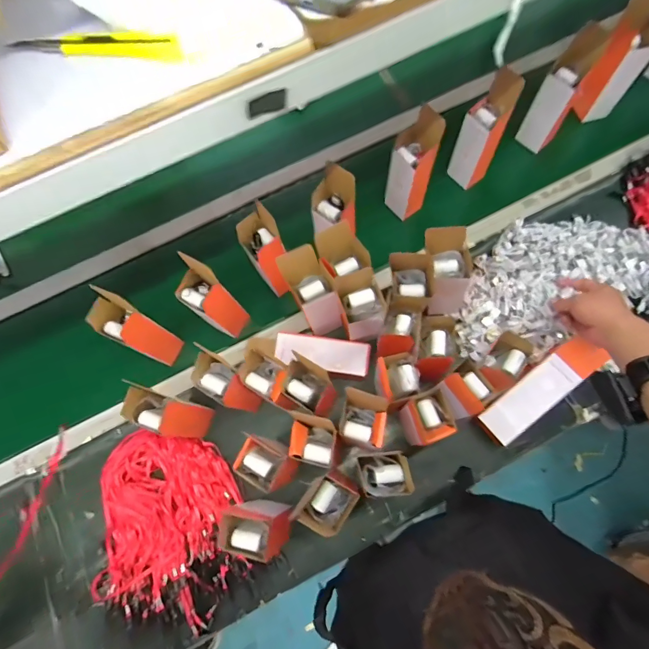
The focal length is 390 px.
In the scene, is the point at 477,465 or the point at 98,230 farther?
the point at 98,230

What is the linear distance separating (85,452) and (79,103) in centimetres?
68.6

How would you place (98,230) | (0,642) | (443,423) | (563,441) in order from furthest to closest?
(563,441) > (98,230) > (0,642) > (443,423)

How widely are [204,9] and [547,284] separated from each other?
67.9 cm

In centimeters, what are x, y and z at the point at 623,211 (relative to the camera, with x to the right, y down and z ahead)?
(67.6, -25.5, 85.2)

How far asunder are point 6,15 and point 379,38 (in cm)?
33.7

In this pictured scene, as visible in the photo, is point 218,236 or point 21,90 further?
point 218,236

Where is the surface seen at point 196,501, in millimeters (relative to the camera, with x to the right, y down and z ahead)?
(-227, 315, 695)

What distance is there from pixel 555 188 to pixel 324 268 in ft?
2.110

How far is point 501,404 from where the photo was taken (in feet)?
2.175

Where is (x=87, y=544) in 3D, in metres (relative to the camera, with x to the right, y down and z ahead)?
(-0.441, 0.409, 0.734)

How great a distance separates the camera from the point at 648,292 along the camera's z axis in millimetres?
742

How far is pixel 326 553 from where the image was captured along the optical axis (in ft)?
2.260

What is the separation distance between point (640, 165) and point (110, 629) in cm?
142.8

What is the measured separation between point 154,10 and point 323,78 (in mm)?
168

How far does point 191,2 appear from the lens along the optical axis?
32.8 cm

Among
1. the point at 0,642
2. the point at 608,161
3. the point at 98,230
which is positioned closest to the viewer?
the point at 0,642

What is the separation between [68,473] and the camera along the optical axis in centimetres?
76.8

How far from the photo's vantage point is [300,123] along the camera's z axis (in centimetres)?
106.7

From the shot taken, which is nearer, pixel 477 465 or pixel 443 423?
pixel 443 423

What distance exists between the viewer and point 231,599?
67.7 centimetres

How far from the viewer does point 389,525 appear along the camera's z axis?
2.260 feet

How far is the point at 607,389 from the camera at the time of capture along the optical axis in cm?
50.4
